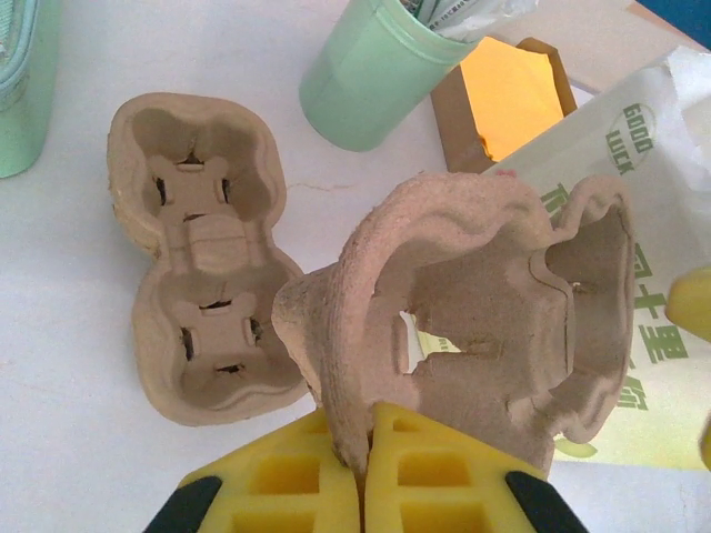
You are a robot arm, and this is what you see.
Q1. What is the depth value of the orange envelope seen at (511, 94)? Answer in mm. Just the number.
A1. 543

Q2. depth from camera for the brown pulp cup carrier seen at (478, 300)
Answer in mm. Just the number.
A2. 140

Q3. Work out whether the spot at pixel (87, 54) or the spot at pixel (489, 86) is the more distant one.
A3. spot at pixel (489, 86)

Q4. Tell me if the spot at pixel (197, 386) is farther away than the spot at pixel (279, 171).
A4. no

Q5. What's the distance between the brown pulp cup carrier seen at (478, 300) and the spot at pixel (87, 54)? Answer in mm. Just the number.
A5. 374

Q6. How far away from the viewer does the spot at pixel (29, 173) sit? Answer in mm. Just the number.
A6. 301

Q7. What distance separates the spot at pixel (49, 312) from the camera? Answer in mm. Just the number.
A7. 282

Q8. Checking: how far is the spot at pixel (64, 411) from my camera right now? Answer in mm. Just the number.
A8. 270

